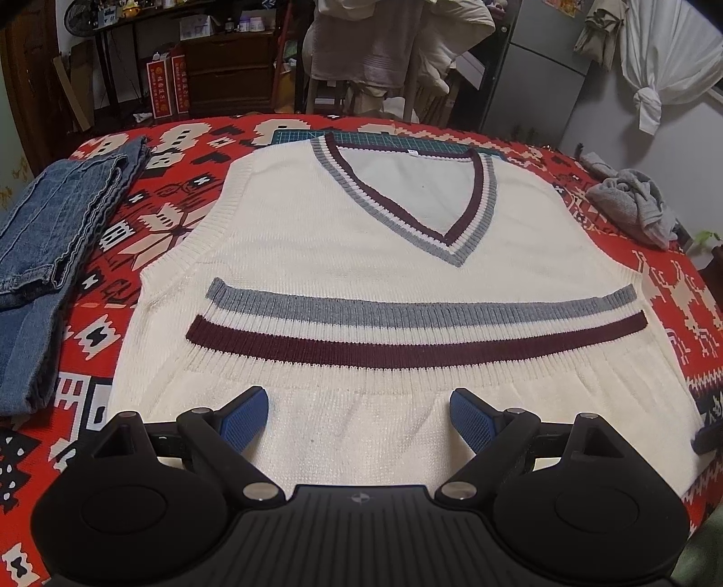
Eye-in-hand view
How far is it from the crumpled grey cloth at (633, 208) over to the cream knitted sleeveless V-neck vest at (362, 253)?
(A) 35.7 cm
(B) 73.5 cm
(C) 17.3 cm
(D) 8.4 cm
(A) 35.7 cm
the camera and the crumpled grey cloth at (633, 208) less than 50 cm apart?
(A) No
(B) Yes
(B) Yes
The cream knitted sleeveless V-neck vest at (362, 253) is how far from the camera?
(A) 15.1 cm
(B) 22.1 cm
(B) 22.1 cm
Could you check if the surface at (260, 308) is closer to the camera than 40 cm?
(A) No
(B) Yes
(B) Yes
What's the distance to the dark green cutting mat at (384, 140) from the camera position?
(A) 10.4 cm
(B) 63.3 cm
(C) 19.0 cm
(D) 34.6 cm
(D) 34.6 cm
how far away is the dark green cutting mat at (384, 140) from the red patterned tablecloth at (149, 226)
(A) 42.9 cm
(B) 26.4 cm
(C) 69.8 cm
(B) 26.4 cm
